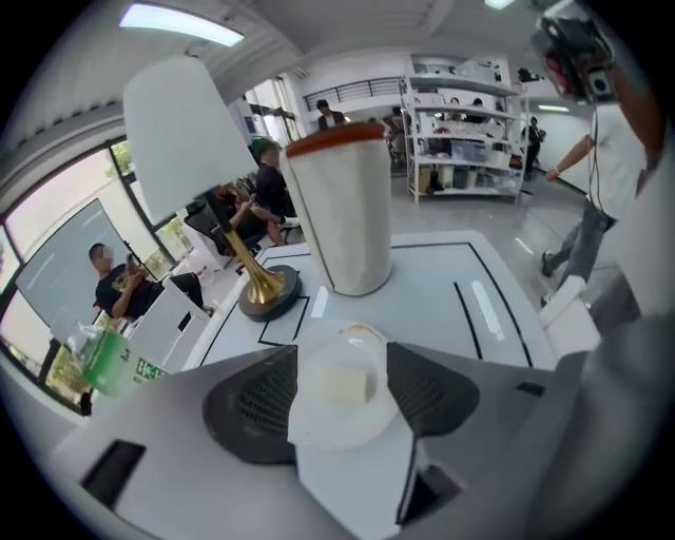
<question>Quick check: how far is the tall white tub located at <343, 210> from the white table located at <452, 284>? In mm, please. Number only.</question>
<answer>218</answer>
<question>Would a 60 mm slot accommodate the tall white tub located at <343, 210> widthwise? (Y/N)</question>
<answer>N</answer>
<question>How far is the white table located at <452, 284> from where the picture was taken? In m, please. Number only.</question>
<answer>0.236</answer>
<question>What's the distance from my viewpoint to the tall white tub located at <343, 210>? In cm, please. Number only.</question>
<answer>17.2</answer>
